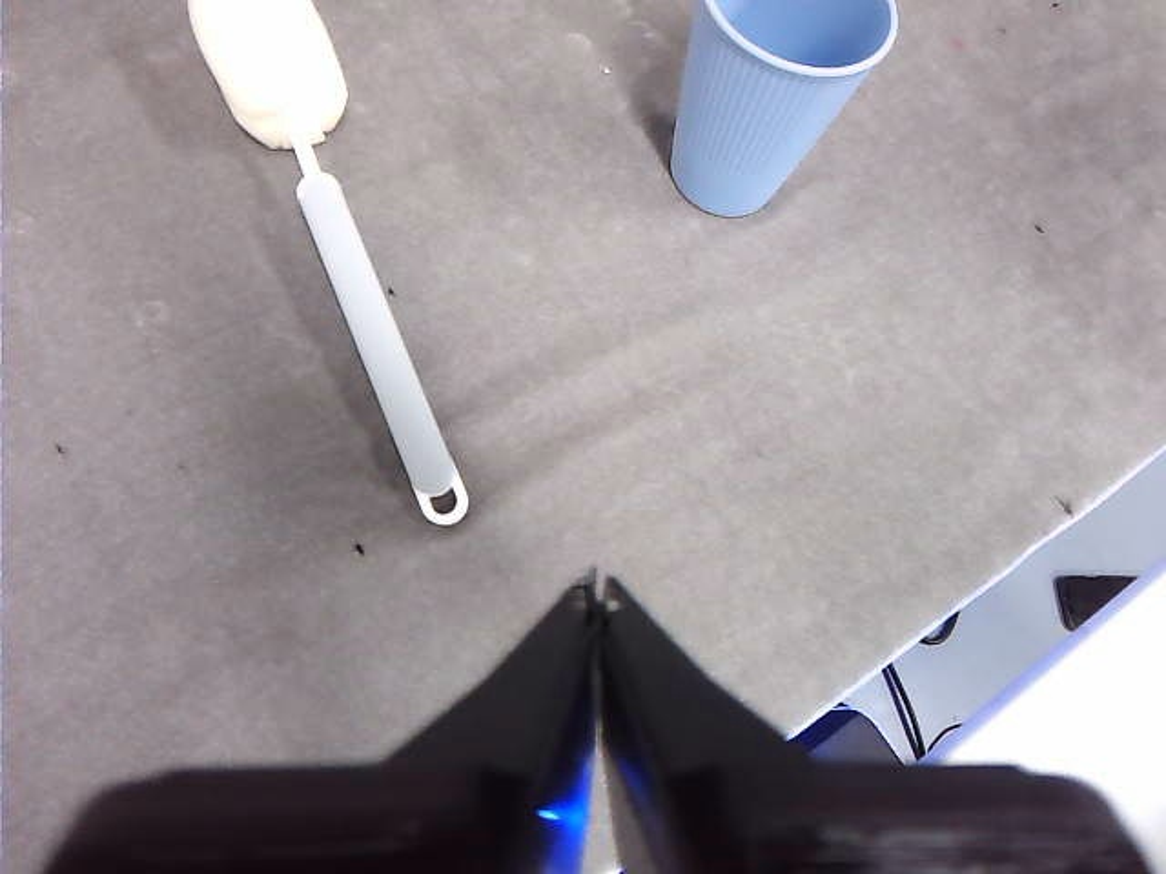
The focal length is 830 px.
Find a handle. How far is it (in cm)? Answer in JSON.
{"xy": [430, 468], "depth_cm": 33.8}
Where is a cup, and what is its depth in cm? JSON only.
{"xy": [775, 68], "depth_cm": 33.0}
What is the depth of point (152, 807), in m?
0.05
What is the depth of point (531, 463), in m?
0.36
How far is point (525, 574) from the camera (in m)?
0.34
